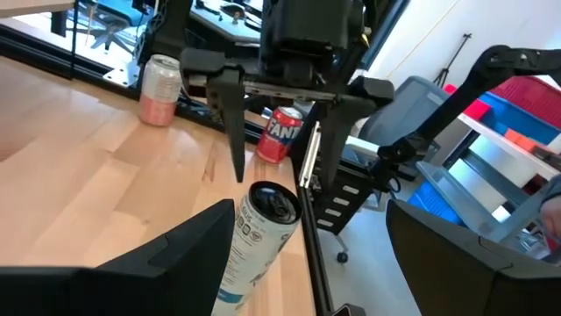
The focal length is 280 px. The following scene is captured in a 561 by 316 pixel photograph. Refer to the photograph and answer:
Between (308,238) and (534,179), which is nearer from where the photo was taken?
(308,238)

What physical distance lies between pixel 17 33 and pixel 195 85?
0.59 metres

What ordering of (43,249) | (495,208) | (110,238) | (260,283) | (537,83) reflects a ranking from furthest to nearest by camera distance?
1. (495,208)
2. (537,83)
3. (260,283)
4. (110,238)
5. (43,249)

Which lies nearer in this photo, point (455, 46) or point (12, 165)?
point (12, 165)

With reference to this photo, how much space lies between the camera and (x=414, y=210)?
0.09m

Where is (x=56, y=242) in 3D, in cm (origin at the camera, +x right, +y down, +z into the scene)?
(-24.1, 8.7, 29.8)

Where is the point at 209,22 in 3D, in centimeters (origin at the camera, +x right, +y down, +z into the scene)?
(-22.9, -42.8, 87.2)

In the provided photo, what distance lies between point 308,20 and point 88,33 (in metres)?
2.94

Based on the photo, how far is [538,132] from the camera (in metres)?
1.74

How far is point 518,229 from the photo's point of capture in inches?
61.65

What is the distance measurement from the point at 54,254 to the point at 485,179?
3044mm

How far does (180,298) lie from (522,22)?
3.75 m

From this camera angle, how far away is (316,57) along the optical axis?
0.22 m

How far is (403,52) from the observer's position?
2670mm

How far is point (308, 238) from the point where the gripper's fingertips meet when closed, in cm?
39.1

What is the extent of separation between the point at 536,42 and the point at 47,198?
3817mm

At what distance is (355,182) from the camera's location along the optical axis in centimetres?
73.3

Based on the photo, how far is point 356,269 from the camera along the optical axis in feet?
5.65

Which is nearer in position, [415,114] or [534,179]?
[415,114]

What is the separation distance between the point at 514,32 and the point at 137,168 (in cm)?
360.0

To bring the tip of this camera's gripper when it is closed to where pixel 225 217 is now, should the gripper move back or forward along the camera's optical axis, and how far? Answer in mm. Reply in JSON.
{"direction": "back", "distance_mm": 17}

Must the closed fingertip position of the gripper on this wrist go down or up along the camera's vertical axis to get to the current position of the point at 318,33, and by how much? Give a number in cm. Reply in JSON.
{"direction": "up", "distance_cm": 10.2}

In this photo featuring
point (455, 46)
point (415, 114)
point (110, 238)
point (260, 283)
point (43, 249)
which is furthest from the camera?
point (455, 46)

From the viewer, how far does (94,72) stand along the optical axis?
0.57 meters

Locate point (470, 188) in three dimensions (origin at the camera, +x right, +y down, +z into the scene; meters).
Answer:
(1.748, 0.254, 2.628)

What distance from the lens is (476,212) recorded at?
90.98 inches

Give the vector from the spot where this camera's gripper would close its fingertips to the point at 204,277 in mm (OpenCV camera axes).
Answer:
(-32, 13, -32)
